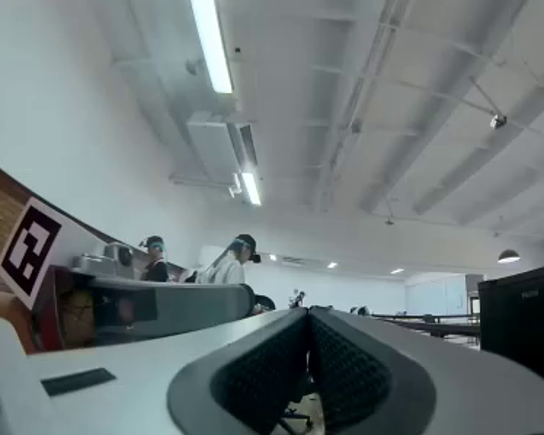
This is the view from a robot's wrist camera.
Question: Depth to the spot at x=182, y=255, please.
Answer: 4.7 metres

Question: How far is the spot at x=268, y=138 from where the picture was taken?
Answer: 3.4 metres

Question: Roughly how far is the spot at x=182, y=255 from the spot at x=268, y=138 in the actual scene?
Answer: 3.0 metres

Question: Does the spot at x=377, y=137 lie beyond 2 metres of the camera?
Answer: yes

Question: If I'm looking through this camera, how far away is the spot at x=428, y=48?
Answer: 1.6 metres

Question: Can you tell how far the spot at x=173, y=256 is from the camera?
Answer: 4.3 metres

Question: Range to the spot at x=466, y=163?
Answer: 3.1 metres

